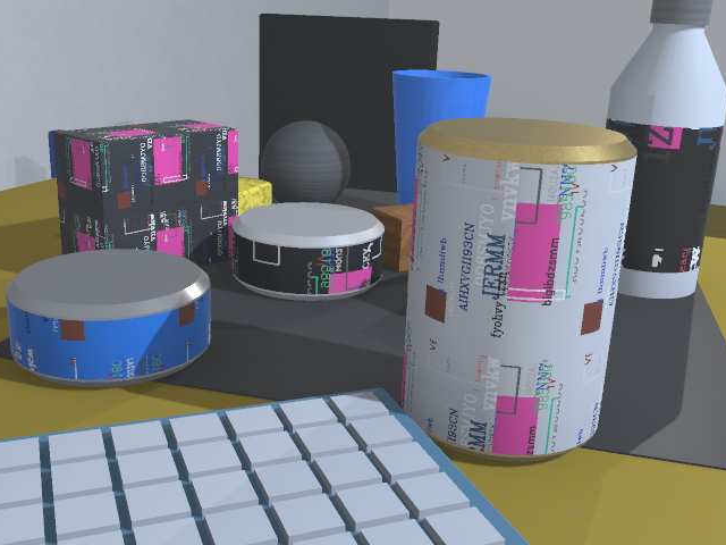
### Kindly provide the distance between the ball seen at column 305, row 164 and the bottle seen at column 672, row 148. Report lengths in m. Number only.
0.248

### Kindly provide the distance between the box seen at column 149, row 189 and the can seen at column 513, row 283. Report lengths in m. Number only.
0.245

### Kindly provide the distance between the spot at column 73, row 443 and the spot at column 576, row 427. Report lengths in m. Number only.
0.168

